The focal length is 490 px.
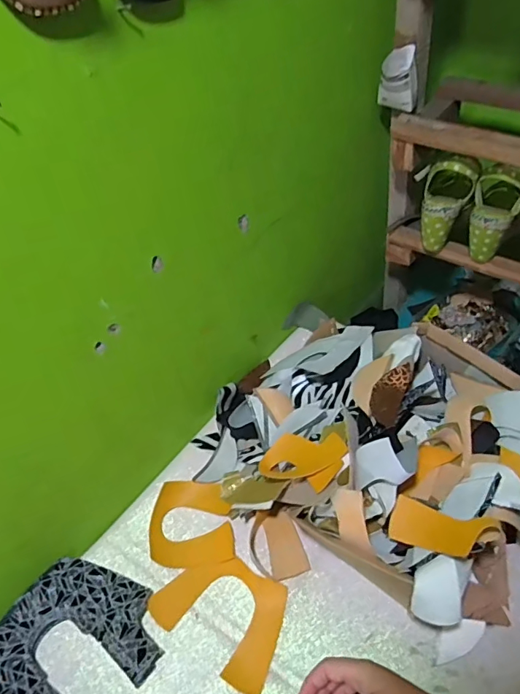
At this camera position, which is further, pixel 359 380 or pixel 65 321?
pixel 359 380

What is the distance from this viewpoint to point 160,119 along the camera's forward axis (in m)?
0.538

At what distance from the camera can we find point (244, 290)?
29.91 inches

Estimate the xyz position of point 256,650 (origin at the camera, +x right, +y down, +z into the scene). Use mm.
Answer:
(-3, 362, 568)

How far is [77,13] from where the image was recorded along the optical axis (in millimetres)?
430

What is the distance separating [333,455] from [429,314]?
0.500 meters

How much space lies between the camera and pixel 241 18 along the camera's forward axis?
1.850 ft

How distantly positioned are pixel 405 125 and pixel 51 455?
2.238 ft

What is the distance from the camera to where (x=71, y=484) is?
641mm

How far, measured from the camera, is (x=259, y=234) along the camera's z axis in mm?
735

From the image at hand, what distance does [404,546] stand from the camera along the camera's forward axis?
0.541m

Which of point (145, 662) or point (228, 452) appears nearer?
point (145, 662)

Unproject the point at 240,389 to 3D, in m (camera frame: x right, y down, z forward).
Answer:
(-0.029, 0.072, 0.817)

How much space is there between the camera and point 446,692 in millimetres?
510

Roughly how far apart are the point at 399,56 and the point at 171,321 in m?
0.532

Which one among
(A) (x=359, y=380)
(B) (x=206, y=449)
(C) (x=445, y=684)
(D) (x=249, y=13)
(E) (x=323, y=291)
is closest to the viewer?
(C) (x=445, y=684)

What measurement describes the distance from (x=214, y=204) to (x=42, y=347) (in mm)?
268

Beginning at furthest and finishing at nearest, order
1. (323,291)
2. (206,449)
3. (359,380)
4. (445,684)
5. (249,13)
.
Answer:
(323,291) > (206,449) > (359,380) > (249,13) > (445,684)

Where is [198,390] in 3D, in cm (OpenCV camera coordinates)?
(-9.0, 6.8, 75.2)

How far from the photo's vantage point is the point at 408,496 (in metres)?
0.568

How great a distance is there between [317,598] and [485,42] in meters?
1.017

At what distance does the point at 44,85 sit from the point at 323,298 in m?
0.617

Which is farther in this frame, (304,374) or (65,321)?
(304,374)
